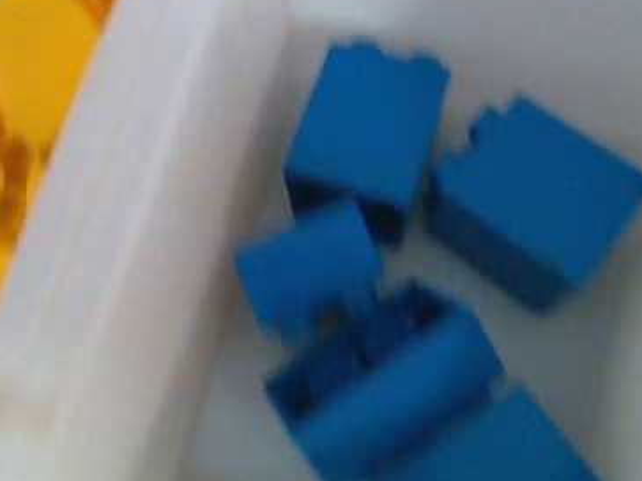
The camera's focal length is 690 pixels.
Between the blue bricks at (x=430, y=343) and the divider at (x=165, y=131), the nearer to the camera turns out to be the divider.
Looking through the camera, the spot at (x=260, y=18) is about 15.9 centimetres away.
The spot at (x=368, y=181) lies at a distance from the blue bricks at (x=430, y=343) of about 4.2 centimetres.
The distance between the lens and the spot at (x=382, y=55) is 17.8 centimetres.
